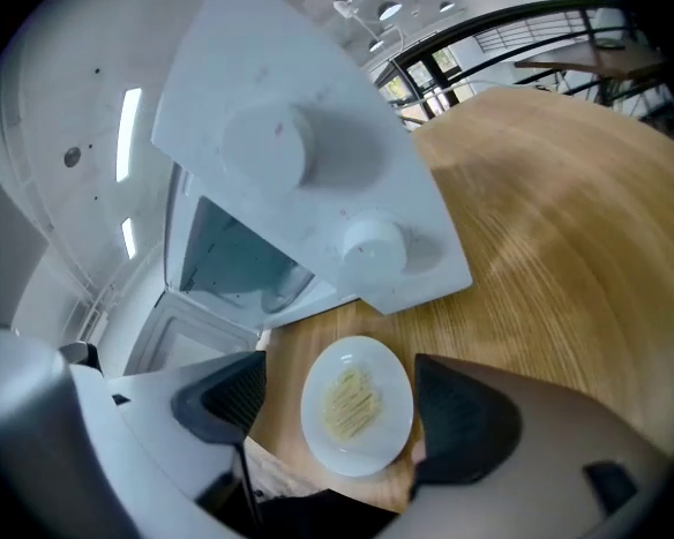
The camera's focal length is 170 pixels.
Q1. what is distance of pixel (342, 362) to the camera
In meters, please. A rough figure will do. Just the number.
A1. 0.21

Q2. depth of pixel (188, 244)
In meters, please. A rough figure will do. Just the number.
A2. 0.18

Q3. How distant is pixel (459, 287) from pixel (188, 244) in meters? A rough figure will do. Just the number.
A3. 0.30

